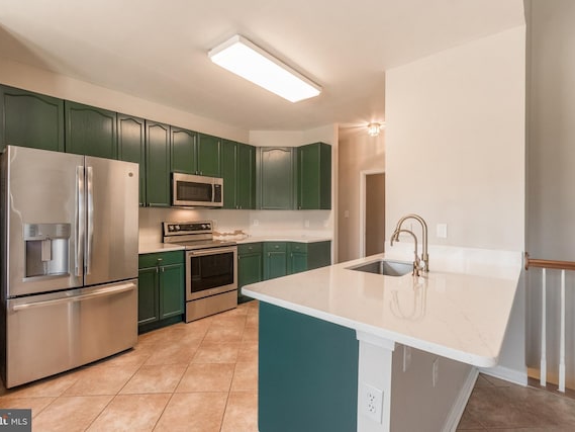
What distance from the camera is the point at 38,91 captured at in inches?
105

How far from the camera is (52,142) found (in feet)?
8.19

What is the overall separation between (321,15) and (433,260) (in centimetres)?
204

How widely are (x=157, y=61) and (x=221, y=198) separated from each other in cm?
181

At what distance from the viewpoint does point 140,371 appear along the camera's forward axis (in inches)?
86.9

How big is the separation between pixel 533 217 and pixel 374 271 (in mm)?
1794

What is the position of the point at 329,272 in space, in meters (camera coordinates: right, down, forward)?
(0.25, 0.33, 1.68)

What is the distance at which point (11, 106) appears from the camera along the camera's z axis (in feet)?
7.46

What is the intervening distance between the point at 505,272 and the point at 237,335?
2346 millimetres

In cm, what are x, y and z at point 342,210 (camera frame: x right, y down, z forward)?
(99, -9, 519)

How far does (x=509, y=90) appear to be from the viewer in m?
2.09

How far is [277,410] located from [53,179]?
7.06ft

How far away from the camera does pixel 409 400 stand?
1129mm

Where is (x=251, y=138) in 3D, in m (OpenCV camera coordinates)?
(-0.61, -1.29, 4.72)

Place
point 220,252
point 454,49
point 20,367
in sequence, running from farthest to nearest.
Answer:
1. point 220,252
2. point 454,49
3. point 20,367

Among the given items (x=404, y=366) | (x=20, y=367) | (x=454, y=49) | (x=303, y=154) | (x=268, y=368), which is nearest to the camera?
(x=404, y=366)

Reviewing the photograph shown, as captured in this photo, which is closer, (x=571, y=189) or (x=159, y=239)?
(x=571, y=189)

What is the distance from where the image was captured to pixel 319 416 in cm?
120

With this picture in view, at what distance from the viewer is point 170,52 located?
238 cm

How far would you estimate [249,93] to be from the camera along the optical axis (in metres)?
3.21

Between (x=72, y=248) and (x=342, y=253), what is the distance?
3.96 meters

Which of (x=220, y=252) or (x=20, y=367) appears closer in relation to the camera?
(x=20, y=367)
